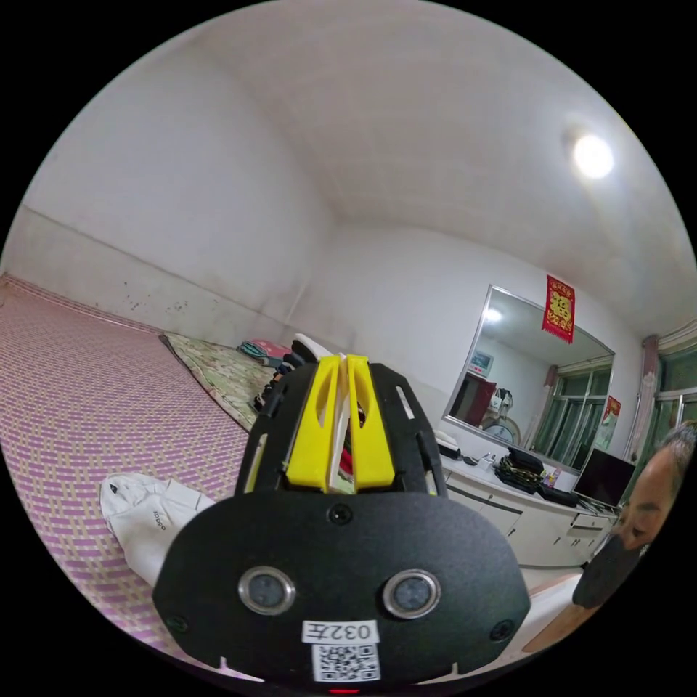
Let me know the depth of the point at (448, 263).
222.0 centimeters
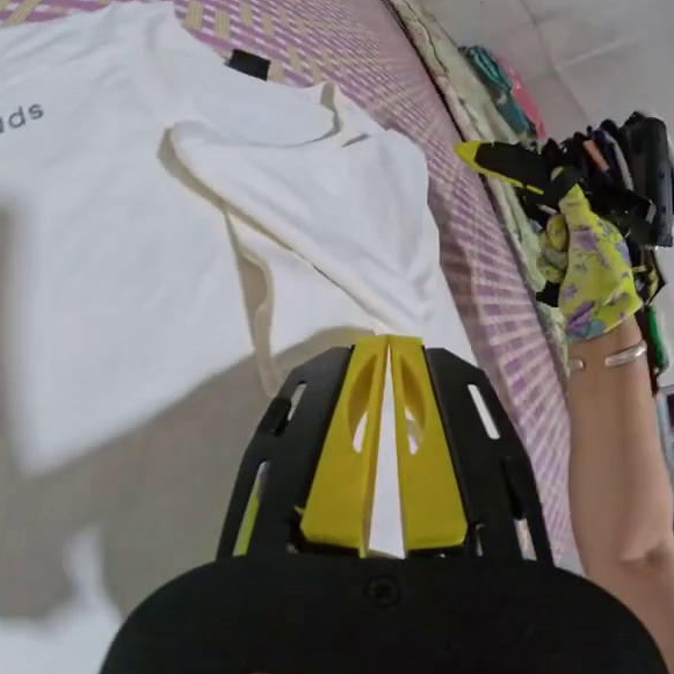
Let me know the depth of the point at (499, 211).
65.0 centimeters
